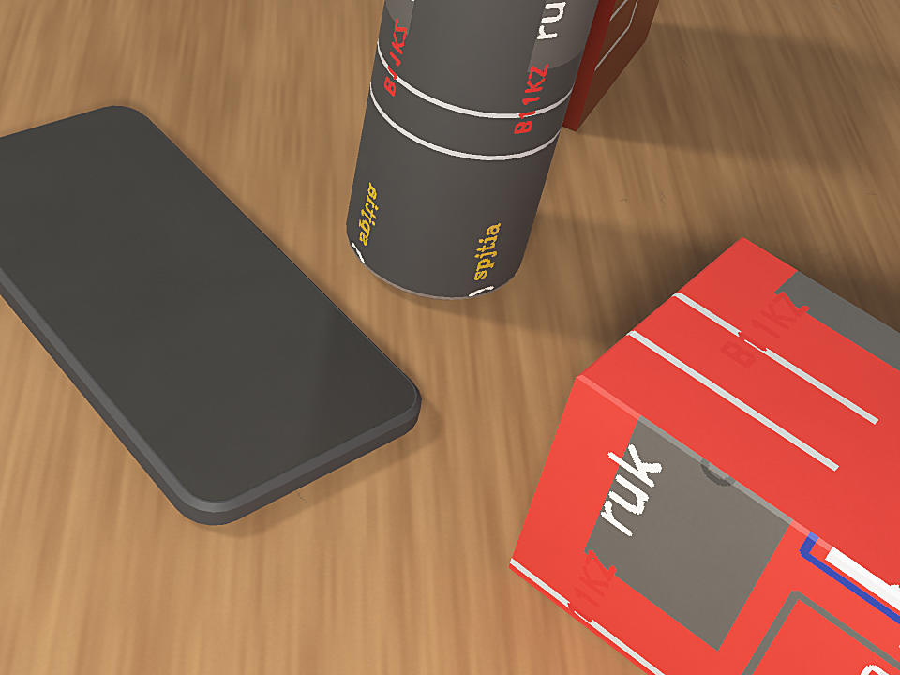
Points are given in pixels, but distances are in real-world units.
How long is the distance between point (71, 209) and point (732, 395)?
194 mm

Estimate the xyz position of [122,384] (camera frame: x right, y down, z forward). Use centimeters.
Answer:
(-8.0, 1.2, 34.1)

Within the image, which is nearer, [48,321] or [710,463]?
[710,463]

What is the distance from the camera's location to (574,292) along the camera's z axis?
0.410 metres

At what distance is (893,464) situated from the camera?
28.5 centimetres

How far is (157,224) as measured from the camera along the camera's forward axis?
385 millimetres

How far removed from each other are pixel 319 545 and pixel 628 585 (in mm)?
73

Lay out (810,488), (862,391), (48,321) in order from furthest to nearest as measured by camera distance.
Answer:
(48,321) > (862,391) > (810,488)

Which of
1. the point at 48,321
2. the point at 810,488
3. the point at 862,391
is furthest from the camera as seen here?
the point at 48,321

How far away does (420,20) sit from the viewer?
0.337 meters

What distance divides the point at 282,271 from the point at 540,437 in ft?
0.276

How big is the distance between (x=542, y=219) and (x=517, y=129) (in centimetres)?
8.1

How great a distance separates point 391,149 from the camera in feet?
1.198

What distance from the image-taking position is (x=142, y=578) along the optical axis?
312mm

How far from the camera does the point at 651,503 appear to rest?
29.0 centimetres

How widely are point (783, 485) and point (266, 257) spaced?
16.8 centimetres

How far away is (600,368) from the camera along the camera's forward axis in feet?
0.947

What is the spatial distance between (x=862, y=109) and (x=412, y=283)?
0.719 feet

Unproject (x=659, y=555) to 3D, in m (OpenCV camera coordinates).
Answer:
(0.045, 0.046, 0.296)

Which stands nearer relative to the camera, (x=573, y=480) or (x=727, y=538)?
(x=727, y=538)

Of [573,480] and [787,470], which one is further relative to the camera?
[573,480]

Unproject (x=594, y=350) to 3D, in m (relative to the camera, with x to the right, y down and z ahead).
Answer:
(0.041, 0.004, 0.394)

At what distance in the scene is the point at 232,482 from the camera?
0.325 meters
